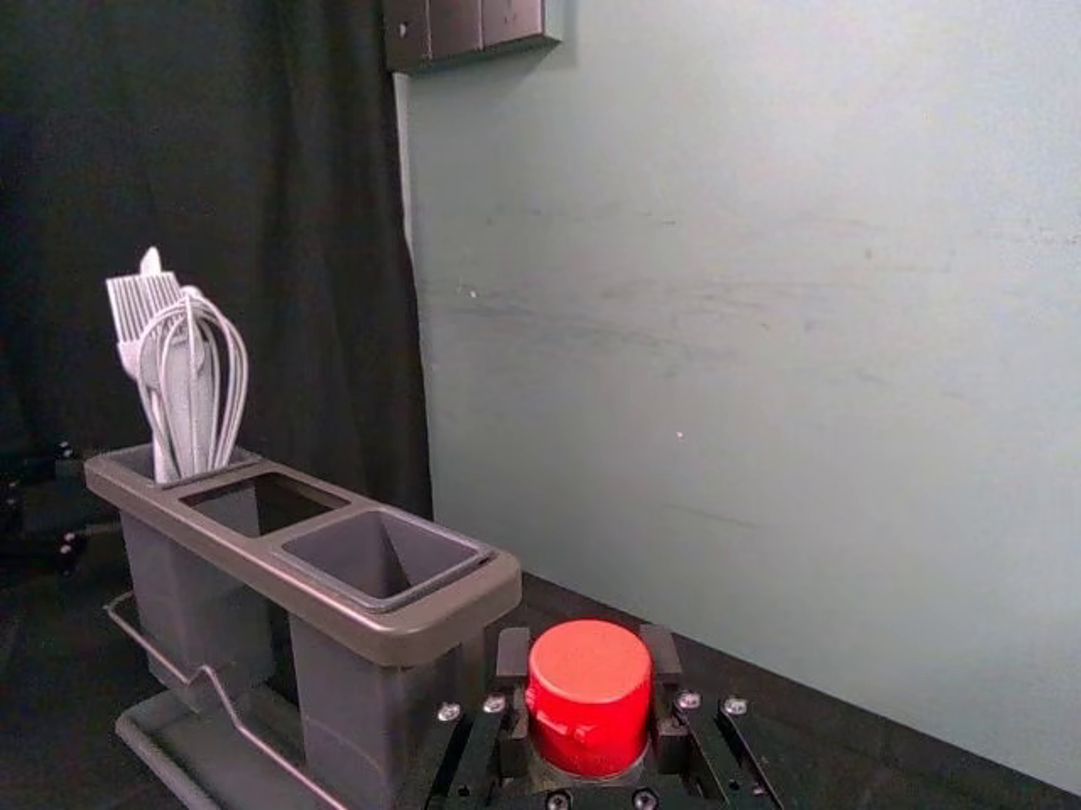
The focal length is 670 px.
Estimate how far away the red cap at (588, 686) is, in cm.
13.1
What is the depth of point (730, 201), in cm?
66.9
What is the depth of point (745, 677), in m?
0.42
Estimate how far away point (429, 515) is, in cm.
105.4
